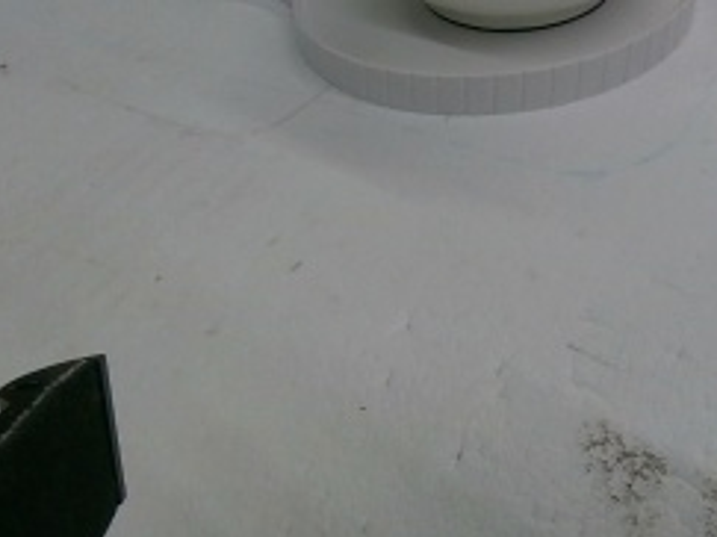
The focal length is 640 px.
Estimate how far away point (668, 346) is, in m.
0.161
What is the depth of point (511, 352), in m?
0.166
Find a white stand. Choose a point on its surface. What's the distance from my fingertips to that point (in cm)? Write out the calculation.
Where the fingertips would meet: at (404, 390), depth ≈ 11.2 cm
White stand: at (497, 69), depth ≈ 22.5 cm
Ahead = object depth - fingertip depth = 22.5 - 11.2 = 11.3 cm
Right of the fingertips ≈ 4.2 cm
Down from the fingertips ≈ -10.7 cm
Straight-line distance = √(ahead² + right² + down²) = √(11.3² + 4.2² + (-10.7)²) = 16.1 cm
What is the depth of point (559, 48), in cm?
22.8
